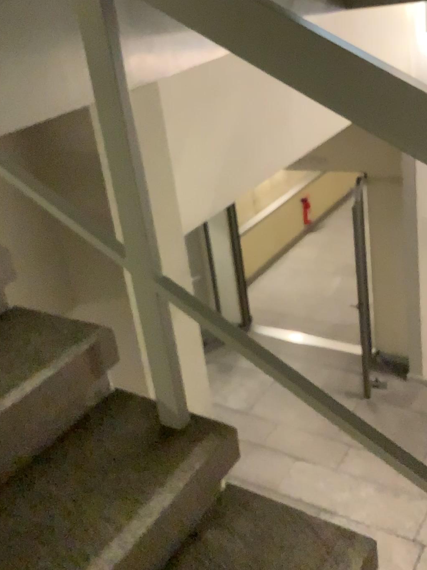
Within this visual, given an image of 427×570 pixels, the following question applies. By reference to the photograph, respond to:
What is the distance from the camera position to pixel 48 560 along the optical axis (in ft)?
3.61

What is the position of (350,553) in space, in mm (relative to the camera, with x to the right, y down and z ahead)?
(250, 492, 1277)

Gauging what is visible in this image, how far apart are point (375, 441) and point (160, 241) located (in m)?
1.70

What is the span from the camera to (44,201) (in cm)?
136

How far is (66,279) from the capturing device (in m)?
2.57

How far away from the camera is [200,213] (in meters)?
3.21

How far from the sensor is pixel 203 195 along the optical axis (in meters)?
3.21

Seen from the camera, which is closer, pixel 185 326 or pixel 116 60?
pixel 116 60

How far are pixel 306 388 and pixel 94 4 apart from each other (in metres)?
0.73

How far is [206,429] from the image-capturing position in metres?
1.40

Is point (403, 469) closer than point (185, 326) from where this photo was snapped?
Yes

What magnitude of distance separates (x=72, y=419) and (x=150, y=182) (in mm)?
1331

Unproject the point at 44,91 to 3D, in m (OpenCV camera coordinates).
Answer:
(-0.51, -0.58, 1.97)

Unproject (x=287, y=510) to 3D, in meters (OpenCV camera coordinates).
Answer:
(0.15, 0.45, 1.37)

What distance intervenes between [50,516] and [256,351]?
0.46 meters

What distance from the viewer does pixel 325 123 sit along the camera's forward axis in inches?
164

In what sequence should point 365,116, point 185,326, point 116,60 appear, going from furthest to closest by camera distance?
point 185,326 > point 116,60 > point 365,116

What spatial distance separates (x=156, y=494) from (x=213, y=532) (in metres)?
0.18

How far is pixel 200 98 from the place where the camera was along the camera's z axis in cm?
316

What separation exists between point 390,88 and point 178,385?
740 millimetres

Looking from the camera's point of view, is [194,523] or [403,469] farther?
[194,523]

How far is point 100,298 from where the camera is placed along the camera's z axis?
8.46ft

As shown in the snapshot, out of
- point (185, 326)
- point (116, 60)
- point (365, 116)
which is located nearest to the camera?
point (365, 116)
